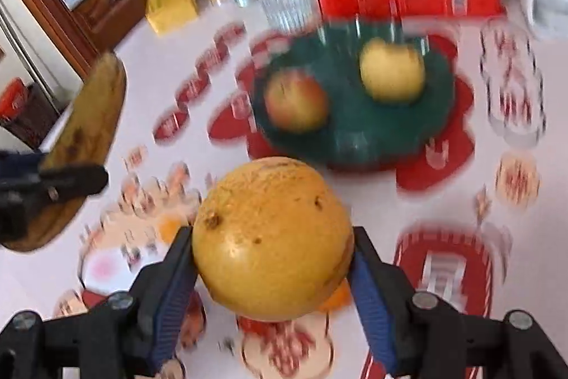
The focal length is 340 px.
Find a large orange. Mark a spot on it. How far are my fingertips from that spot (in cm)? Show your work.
Where the fingertips would meet: pixel (274, 238), depth ≈ 12.9 cm
Large orange: pixel (271, 233), depth ≈ 9.0 cm
Ahead = object depth - fingertip depth = 9.0 - 12.9 = -3.9 cm
Right of the fingertips ≈ -0.1 cm
Down from the fingertips ≈ -1.3 cm
Total distance = √(ahead² + right² + down²) = √((-3.9)² + (-0.1)² + (-1.3)²) = 4.1 cm
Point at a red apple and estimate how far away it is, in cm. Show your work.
Position in the image: (296, 101)
Edges: (264, 101), (328, 101)
Apparent span = 328 - 264 = 64 px
Real span ≈ 6.8 cm
Depth = focal length × real span / apparent span = 340 × 6.8 / 64 = 36.1 cm
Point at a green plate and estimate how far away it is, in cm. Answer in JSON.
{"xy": [364, 134], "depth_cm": 35.3}
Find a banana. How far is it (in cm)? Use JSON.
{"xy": [88, 134], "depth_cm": 17.6}
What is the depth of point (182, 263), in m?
0.09
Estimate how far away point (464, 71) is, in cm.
37.1
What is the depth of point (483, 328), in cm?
6.5
